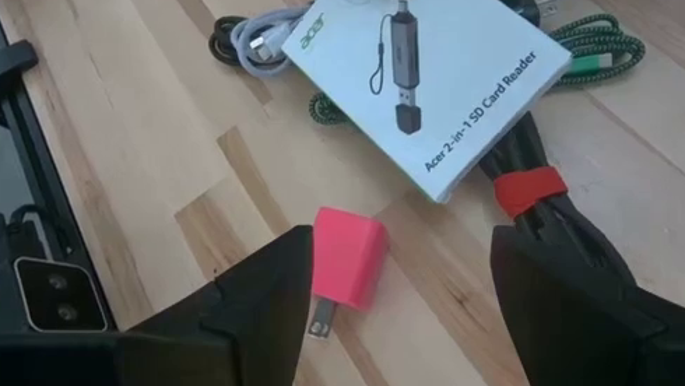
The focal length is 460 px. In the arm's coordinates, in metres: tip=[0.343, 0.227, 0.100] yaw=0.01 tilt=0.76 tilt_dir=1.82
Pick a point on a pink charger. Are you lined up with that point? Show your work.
Pink charger: at (348, 232)
Going straight down, the gripper lands at: (435, 292)
Error right in the picture ≈ -0.035 m
Error up in the picture ≈ 0.023 m
Picture right, in the arm's axes = (cos(yaw), sin(yaw)) = (cos(0.01), sin(0.01)) = (1.000, 0.010)
Picture up, in the arm's axes = (-sin(yaw), cos(yaw)) = (-0.010, 1.000)
Move = error right × picture right + error up × picture up = -0.035 × (1.000, 0.010) + 0.023 × (-0.010, 1.000) = (-0.035, 0.023) m
Target = tip + move = (0.343, 0.227) + (-0.035, 0.023) = (0.308, 0.250) m
Length of the move = √((-0.035)² + 0.023²) = 0.042 m
Lined up (within 0.02 m)? 0.042 ≥ 0.02, so no
